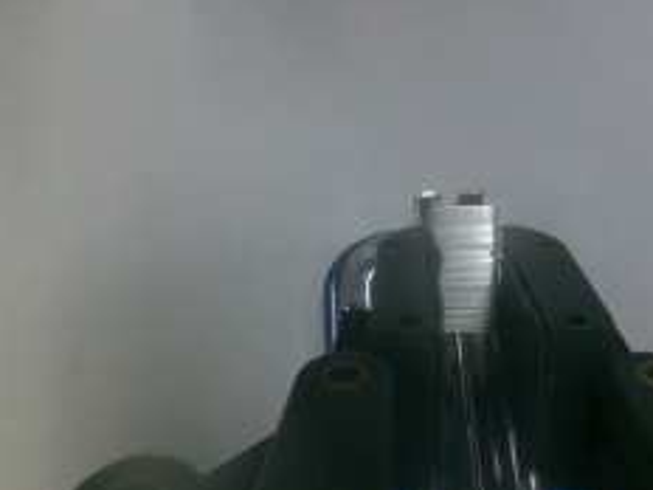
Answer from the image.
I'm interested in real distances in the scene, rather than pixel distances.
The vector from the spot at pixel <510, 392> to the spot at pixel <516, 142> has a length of 4.2 inches.
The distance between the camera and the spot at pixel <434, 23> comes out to 7.7 inches.
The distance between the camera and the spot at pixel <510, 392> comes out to 3.4 inches.
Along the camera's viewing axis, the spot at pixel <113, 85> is 7.7 inches out.
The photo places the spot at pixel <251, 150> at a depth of 7.1 inches.
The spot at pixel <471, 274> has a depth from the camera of 3.7 inches.
